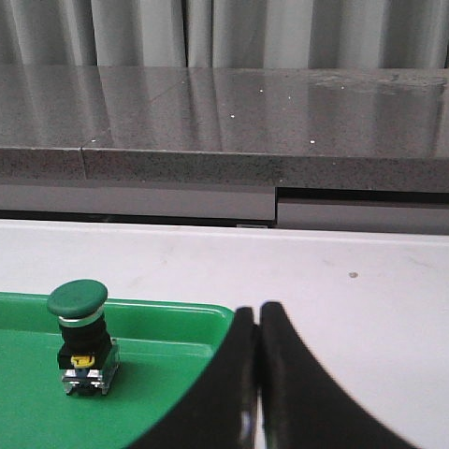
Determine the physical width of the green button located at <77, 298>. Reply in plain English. About 0.036 m.
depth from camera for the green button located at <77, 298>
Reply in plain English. It's 0.306 m away.
